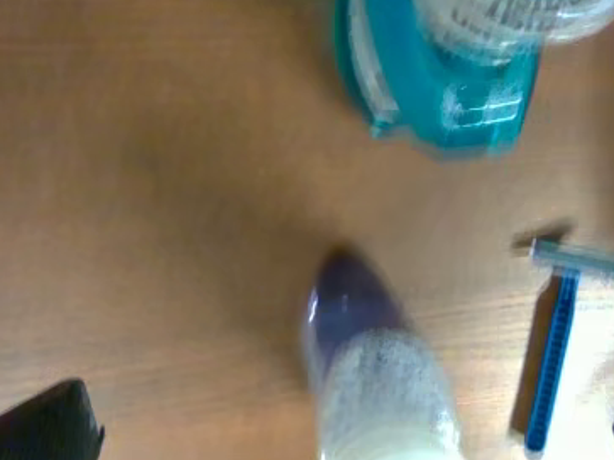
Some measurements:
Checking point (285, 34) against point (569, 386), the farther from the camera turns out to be point (569, 386).
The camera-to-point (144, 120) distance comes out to 10 inches.
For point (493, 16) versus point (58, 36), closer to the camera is point (493, 16).
